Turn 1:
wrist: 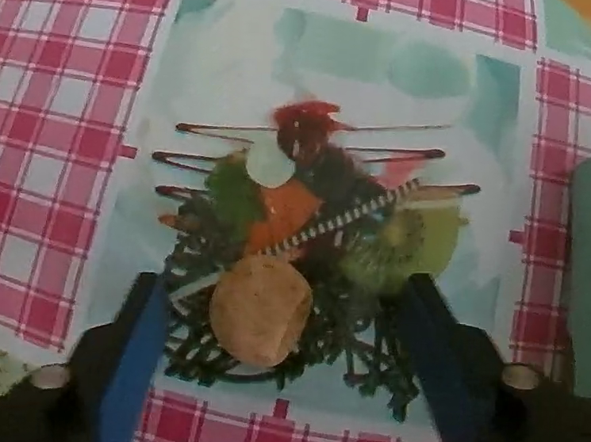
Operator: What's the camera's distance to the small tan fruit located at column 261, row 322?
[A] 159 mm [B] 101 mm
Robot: [B] 101 mm
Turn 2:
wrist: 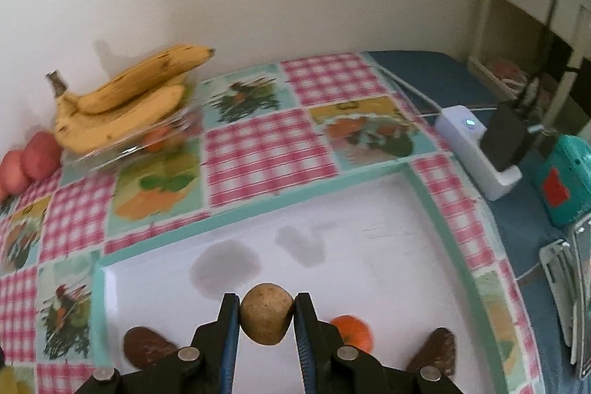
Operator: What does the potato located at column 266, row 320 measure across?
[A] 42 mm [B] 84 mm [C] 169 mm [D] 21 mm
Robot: [D] 21 mm
